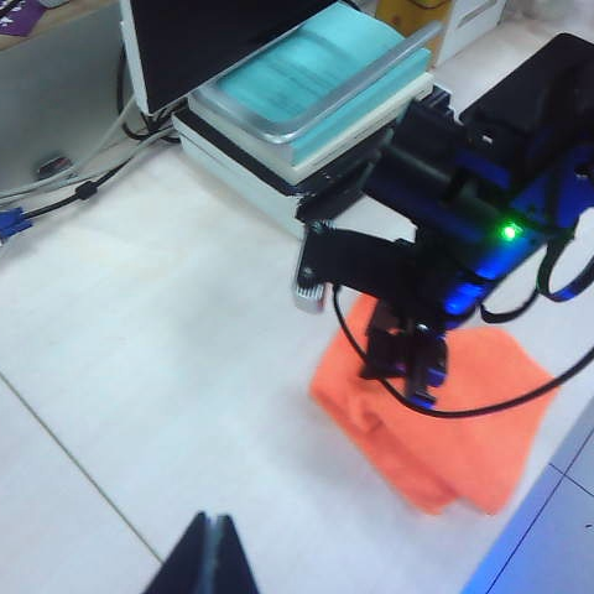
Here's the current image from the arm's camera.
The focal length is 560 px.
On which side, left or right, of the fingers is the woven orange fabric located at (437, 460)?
right

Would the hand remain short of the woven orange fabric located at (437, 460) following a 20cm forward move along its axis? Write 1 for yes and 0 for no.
1

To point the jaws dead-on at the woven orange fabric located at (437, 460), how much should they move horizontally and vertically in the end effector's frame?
15.3cm to the right and 28.0cm down

